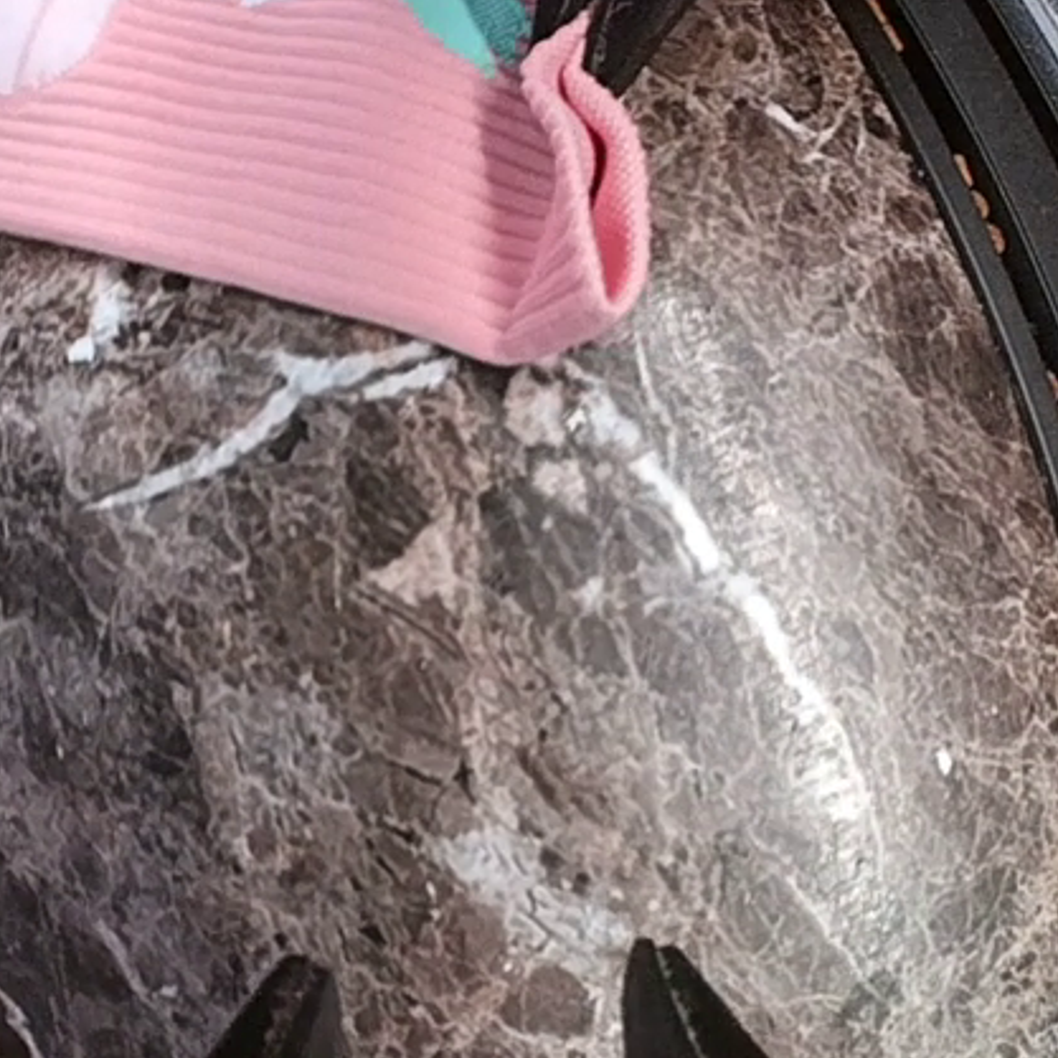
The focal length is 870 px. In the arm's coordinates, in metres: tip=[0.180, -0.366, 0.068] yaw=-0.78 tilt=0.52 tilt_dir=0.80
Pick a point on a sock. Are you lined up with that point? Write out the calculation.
Sock: pixel (308, 117)
Going straight down, the gripper lands at: (483, 865)
Offset right in the picture: about -0.030 m
Offset up in the picture: about 0.137 m
Picture right, in the arm's axes = (cos(yaw), sin(yaw)) = (cos(-0.78), sin(-0.78)) = (0.711, -0.703)
Picture up, in the arm's axes = (-sin(yaw), cos(yaw)) = (0.703, 0.711)
Move = offset right * picture right + offset up * picture up = -0.030 * (0.711, -0.703) + 0.137 * (0.703, 0.711) = (0.075, 0.118) m
Goal = tip + move = (0.180, -0.366) + (0.075, 0.118) = (0.255, -0.248) m
Length of the move = sqrt(0.075^2 + 0.118^2) = 0.140 m
Lined up (within 0.02 m)? 0.140 >= 0.02, so no
